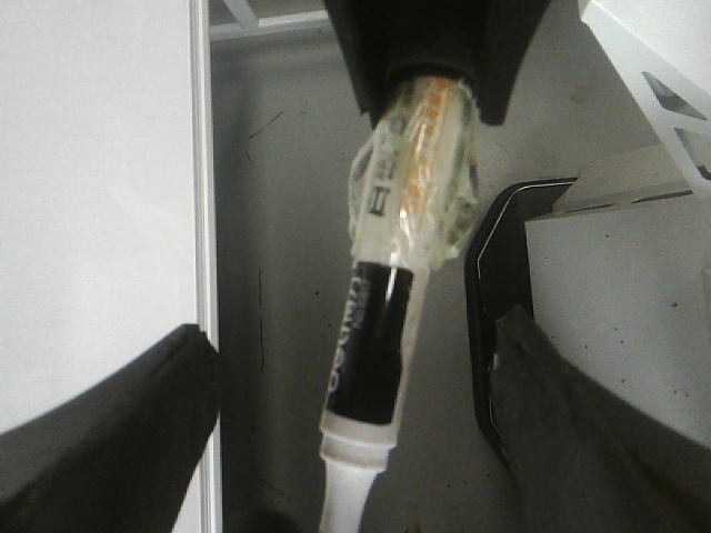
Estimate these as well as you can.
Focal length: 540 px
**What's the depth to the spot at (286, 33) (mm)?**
1127 millimeters

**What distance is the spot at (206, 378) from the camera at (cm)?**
11.3 centimeters

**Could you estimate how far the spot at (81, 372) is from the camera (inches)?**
13.4 inches

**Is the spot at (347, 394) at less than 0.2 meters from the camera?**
yep

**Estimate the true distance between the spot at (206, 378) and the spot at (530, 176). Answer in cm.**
103.8 centimeters

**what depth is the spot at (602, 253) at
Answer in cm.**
64.5 centimeters

